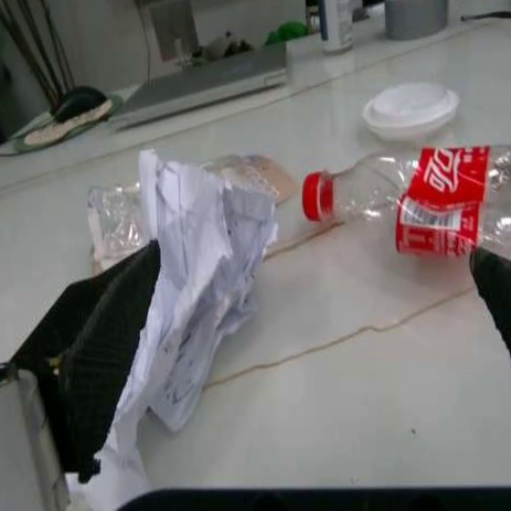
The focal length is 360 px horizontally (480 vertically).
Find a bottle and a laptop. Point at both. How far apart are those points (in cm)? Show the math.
Bottle: pixel (337, 8), depth ≈ 59.4 cm
Laptop: pixel (258, 70), depth ≈ 59.1 cm
Difference across the image ≈ 15.2 cm
Depth difference = 59.4 - 59.1 = 0.3 cm
Total distance = √(difference across the image² + depth difference²) = √(15.2² + 0.3²) = 15.2 cm
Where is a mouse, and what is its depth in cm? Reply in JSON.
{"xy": [82, 99], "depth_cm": 74.4}
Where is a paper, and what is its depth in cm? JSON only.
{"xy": [214, 229], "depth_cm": 21.5}
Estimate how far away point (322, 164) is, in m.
0.371
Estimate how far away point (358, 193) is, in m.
0.272
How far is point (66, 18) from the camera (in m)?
2.293
